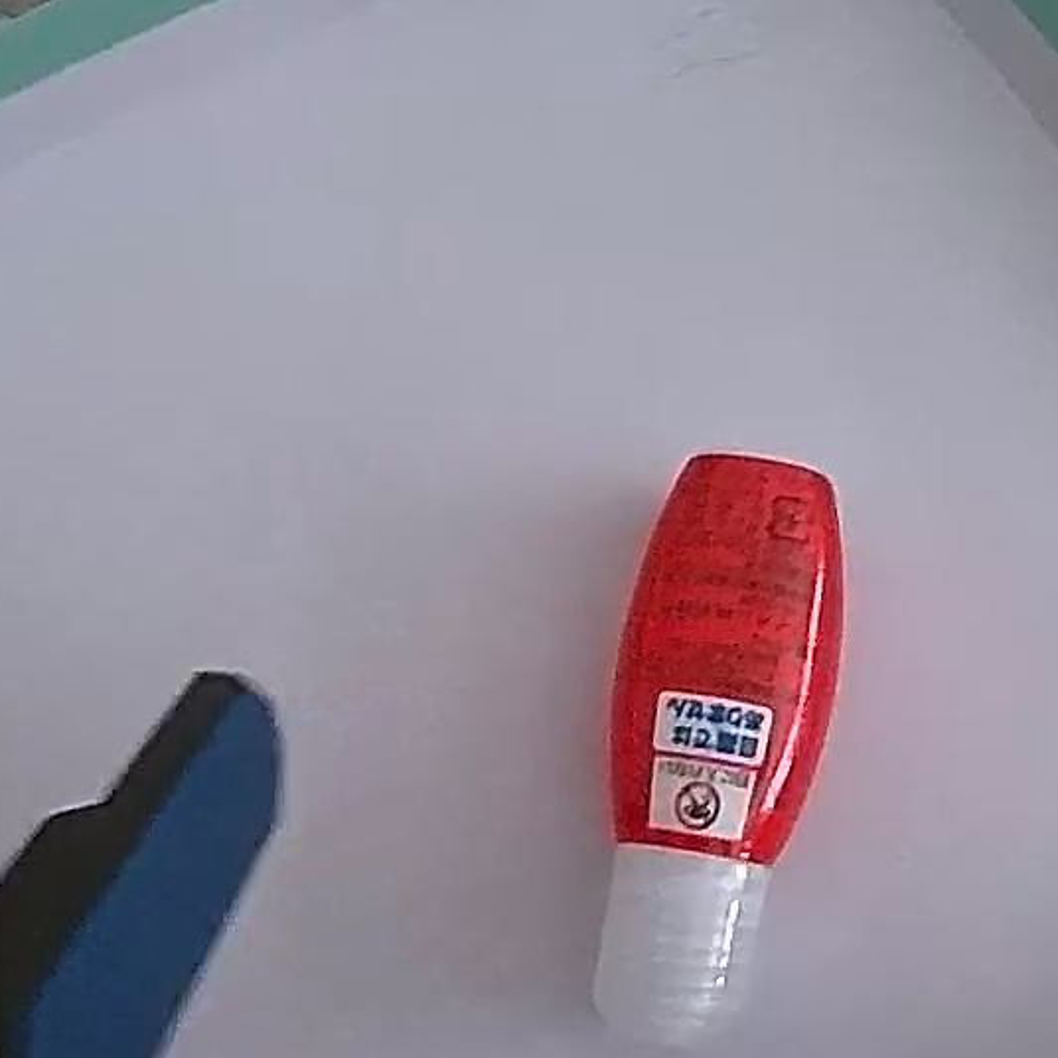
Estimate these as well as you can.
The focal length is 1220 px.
1. Not the length, the width: how wide is the red glue bottle? Tell me briefly.
The red glue bottle is approximately 2.5 centimetres in width.
2. Report the depth value at the red glue bottle. Tell me briefly.
From the lens, the red glue bottle is about 14.6 centimetres away.
